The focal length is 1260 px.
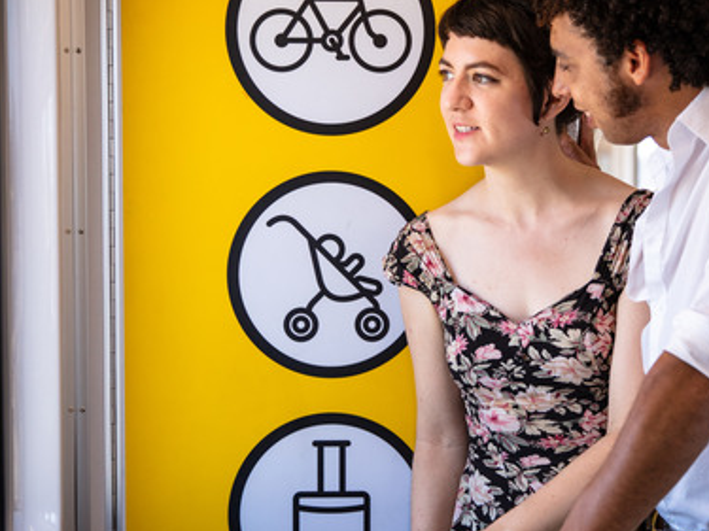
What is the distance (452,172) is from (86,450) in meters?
0.97

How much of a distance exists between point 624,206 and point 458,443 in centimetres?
56

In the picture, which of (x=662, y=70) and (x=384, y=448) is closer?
(x=662, y=70)

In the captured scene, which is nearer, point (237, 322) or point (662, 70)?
point (662, 70)

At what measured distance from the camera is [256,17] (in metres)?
2.67

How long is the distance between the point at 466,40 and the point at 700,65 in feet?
1.81

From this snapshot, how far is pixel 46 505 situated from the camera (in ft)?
8.19

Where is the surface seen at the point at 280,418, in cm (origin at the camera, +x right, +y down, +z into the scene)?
(-16, 33, 270)

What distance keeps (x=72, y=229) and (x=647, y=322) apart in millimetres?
1167

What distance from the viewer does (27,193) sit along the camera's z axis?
2.45 metres

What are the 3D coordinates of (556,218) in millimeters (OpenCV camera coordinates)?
(379, -88, 2351)

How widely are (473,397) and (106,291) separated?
0.84 meters

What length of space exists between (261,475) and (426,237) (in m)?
0.67

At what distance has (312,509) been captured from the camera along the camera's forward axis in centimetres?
271

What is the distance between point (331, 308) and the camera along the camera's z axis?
270 centimetres

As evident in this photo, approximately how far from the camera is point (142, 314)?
2681 millimetres

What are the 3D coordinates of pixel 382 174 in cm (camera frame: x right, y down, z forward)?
(6, -19, 269)

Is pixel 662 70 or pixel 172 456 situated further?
pixel 172 456

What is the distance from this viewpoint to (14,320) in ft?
8.11

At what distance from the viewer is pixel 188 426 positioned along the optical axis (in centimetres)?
270

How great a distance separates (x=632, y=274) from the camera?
6.89 ft
